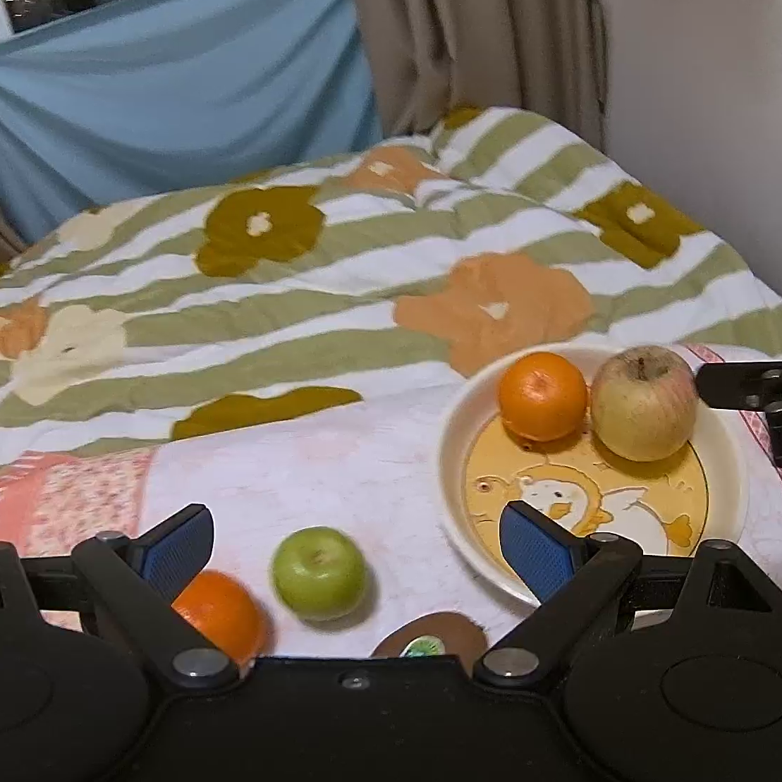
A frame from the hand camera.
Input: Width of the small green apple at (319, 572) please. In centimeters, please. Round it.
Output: Approximately 5 cm.
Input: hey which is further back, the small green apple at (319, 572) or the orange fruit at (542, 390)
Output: I think the orange fruit.
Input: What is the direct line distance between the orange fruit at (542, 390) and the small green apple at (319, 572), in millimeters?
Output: Approximately 172 mm.
